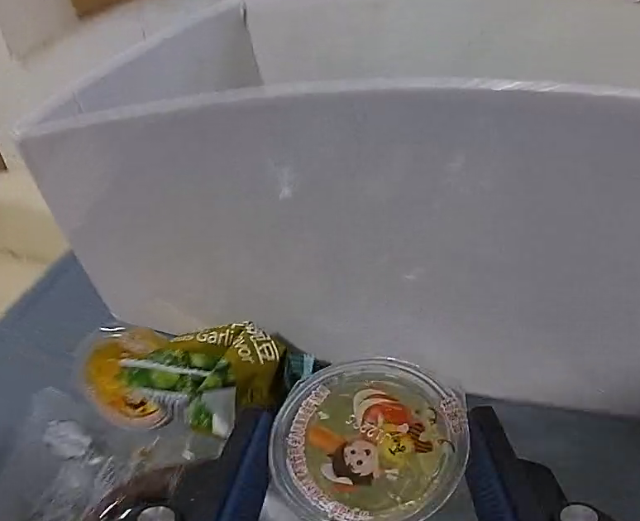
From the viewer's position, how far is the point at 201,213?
17.5cm

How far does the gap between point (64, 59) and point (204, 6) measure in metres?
0.32

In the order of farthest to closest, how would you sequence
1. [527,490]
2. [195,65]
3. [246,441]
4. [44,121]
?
[195,65], [44,121], [246,441], [527,490]

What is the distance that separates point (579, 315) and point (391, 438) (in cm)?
7.0

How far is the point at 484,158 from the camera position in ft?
0.38

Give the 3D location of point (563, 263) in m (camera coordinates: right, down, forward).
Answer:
(0.065, 0.000, 0.126)

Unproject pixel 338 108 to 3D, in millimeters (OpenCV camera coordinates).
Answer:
(4, -38, 125)

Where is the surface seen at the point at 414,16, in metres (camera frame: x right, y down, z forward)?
(0.056, -0.154, 0.289)

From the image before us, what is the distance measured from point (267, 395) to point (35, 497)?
0.13m

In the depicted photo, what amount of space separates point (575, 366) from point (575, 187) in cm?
6.9

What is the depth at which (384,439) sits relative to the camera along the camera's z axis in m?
0.11

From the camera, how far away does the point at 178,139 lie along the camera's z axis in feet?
0.51

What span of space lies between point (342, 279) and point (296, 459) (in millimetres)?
69

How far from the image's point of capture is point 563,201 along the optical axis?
0.375 ft

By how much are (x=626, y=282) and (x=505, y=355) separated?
0.05 metres

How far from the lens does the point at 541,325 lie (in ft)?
0.47

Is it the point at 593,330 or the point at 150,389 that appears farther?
the point at 150,389

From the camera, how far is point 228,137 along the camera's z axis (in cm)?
14.6

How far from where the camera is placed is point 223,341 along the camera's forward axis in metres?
0.19

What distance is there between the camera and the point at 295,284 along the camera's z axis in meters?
0.18

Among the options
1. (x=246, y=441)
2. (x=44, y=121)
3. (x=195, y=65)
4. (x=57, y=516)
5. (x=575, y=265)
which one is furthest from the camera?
(x=195, y=65)

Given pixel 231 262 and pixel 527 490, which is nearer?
pixel 527 490

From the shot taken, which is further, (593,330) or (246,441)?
(593,330)
